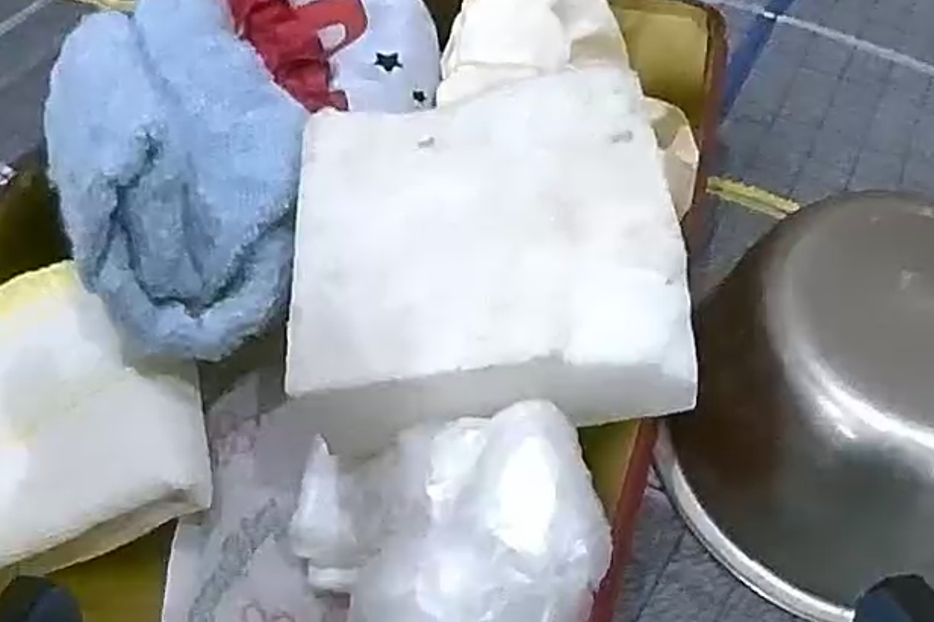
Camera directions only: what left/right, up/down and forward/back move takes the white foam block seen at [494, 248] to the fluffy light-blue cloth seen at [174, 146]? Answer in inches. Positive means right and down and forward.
[-2.5, -0.9, +0.6]
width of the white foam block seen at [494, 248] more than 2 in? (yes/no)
Yes.
